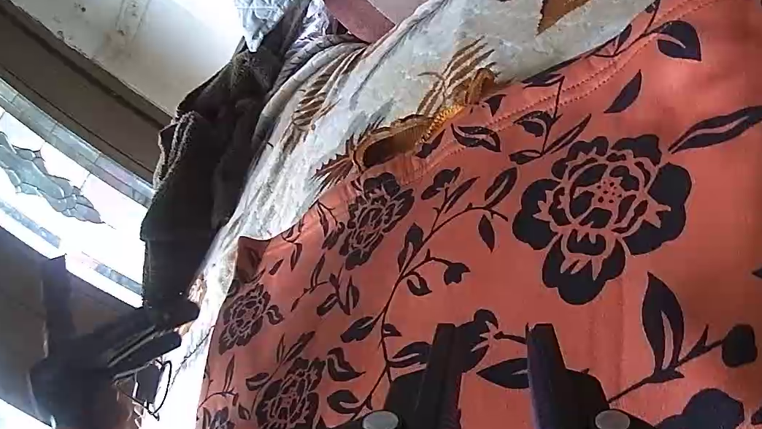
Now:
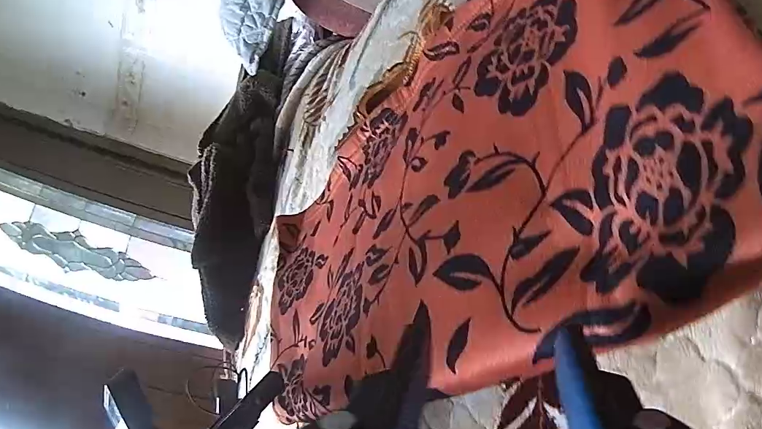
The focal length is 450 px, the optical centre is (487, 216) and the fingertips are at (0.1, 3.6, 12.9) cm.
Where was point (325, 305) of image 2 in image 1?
[269, 377]
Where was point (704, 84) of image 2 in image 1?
out of view
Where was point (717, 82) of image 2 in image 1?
out of view
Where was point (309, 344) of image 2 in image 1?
[241, 409]
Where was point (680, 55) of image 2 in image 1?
out of view
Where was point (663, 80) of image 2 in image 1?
out of view
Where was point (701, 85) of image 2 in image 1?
out of view
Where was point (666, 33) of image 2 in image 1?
out of view
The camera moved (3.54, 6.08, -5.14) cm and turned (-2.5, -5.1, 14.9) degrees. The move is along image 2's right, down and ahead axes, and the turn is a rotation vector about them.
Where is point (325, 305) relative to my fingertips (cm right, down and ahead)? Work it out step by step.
Match in image 1: (269, 377)
Lens distortion: too large to triangulate
Depth ≈ 33.7 cm
Right of the camera ≈ -12.9 cm
Down from the camera ≈ 7.0 cm
Offset = (right, down, depth) − fingertips = (-12.9, 7.0, 33.7) − (0.1, 3.6, 12.9) = (-13.0, 3.4, 20.8) cm
Is that point where the fingertips would close? no
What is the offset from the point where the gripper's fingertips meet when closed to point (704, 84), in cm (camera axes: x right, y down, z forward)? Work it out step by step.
Match in image 1: out of view, so can't triangulate
Depth ≈ 11.3 cm
Right of the camera ≈ 6.2 cm
Down from the camera ≈ -3.8 cm
Offset = (right, down, depth) − fingertips = (6.2, -3.8, 11.3) − (0.1, 3.6, 12.9) = (6.1, -7.4, -1.6) cm
Is that point where the fingertips would close? no
